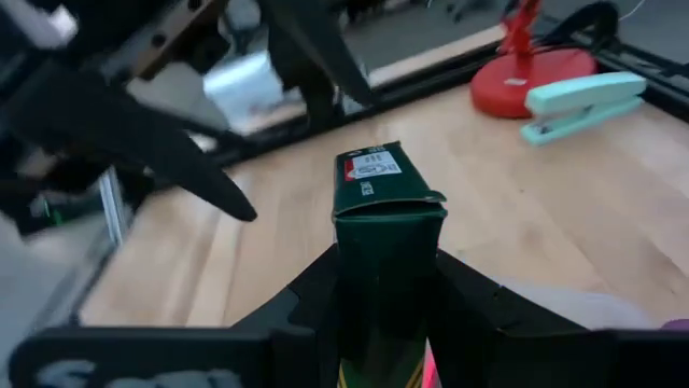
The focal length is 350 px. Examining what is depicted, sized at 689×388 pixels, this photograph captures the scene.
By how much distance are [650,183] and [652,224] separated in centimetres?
4.9

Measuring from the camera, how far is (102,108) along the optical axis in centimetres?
11.6

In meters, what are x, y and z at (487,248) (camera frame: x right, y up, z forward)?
(0.125, -0.046, 0.308)

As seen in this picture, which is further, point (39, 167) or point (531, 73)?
point (531, 73)

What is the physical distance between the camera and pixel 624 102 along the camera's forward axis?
369mm

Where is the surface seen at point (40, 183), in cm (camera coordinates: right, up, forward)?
(-12.4, 0.5, 14.0)

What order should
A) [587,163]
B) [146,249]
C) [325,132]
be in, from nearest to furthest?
[587,163] < [146,249] < [325,132]

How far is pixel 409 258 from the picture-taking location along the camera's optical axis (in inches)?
3.22

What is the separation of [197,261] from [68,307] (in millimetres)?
191

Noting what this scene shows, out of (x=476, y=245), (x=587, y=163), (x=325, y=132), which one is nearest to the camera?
(x=476, y=245)

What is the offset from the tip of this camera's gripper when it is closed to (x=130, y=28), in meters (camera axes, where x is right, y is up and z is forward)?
(-0.092, 0.082, 0.022)

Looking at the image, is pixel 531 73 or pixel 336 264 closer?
pixel 336 264

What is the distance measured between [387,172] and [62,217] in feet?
2.617

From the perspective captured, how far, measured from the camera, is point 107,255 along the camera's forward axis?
0.524 metres

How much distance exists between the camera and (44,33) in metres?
0.123

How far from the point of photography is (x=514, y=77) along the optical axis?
452mm

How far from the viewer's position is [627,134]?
351 mm

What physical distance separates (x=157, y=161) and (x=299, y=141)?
0.473m

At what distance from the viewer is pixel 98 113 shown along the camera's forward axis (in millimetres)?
116

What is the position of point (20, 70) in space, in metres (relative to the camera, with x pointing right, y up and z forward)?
(-0.108, 0.042, 0.115)

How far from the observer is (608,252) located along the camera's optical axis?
26.8cm

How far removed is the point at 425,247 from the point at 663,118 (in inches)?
16.38

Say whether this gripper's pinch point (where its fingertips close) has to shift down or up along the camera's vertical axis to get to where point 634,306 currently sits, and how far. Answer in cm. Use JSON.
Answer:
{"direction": "down", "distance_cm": 5.6}

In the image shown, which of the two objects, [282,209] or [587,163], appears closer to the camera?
[587,163]

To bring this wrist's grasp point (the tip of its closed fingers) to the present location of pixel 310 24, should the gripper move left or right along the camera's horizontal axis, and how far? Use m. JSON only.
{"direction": "left", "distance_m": 0.022}

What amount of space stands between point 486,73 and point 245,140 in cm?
38.8

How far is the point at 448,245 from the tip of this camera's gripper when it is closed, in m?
0.234
